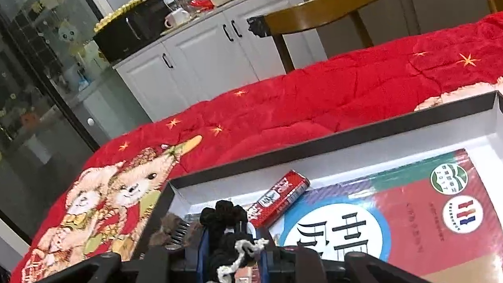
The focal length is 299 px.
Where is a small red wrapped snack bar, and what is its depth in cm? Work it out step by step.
Location: (279, 197)
Edge pixels: (268, 190), (286, 209)
Span in pixels = sqrt((286 - 268)^2 + (209 - 190)^2) = 26 px
Actual span: about 2.2 cm
Distance = focal length * actual span / span in pixels = 299 * 2.2 / 26 = 25.3 cm
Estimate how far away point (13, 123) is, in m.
1.349
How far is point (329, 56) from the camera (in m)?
1.199
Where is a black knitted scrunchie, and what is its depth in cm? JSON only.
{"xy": [222, 228], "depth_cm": 14.1}
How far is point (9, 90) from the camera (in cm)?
134.0
